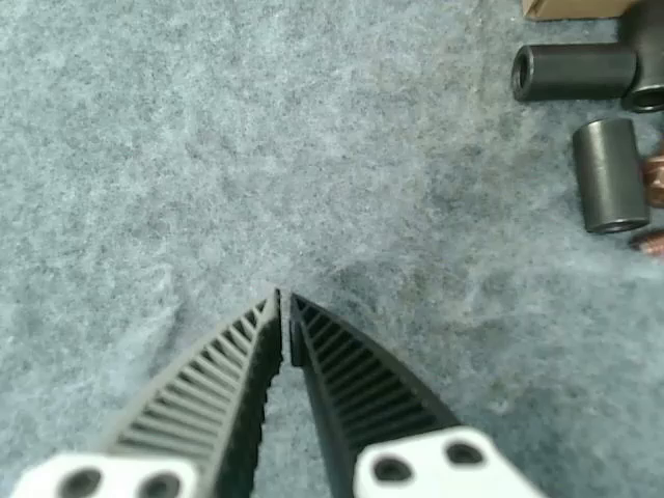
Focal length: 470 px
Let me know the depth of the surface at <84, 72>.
about 7.6 inches
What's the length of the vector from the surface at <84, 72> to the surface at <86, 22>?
about 1.0 inches
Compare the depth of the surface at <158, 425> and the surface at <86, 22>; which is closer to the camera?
the surface at <158, 425>
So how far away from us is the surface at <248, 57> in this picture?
about 7.4 inches
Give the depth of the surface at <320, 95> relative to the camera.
about 7.1 inches
